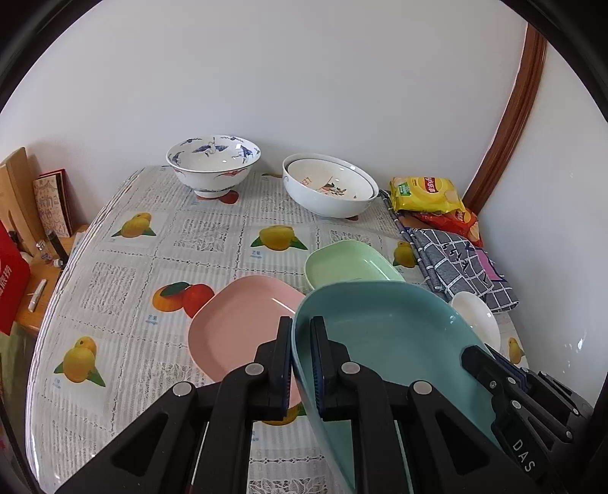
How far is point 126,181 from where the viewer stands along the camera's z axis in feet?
1.304

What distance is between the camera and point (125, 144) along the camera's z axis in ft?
1.294

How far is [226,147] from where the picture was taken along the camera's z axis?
1.449 feet

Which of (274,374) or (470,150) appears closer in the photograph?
(274,374)

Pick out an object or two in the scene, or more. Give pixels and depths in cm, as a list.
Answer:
- pink plate (236,327): 25.1 cm
- big teal plate (380,342): 14.5 cm
- blue-patterned bowl (213,163): 44.6 cm

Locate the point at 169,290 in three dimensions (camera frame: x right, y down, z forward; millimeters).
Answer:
(-168, 34, 267)

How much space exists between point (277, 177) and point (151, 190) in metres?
0.282

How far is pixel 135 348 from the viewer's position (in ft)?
0.676

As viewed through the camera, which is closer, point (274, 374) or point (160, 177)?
point (274, 374)

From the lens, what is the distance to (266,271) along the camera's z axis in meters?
0.323

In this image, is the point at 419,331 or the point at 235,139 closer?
the point at 419,331

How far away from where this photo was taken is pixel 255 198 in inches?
17.08

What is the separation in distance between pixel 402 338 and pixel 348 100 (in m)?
0.492

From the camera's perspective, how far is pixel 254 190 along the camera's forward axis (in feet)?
1.489

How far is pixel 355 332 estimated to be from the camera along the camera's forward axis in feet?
0.477

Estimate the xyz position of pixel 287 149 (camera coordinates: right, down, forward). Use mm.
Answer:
(-30, -265, 491)

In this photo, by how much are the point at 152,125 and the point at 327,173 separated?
16.93 inches

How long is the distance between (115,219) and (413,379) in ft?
1.563
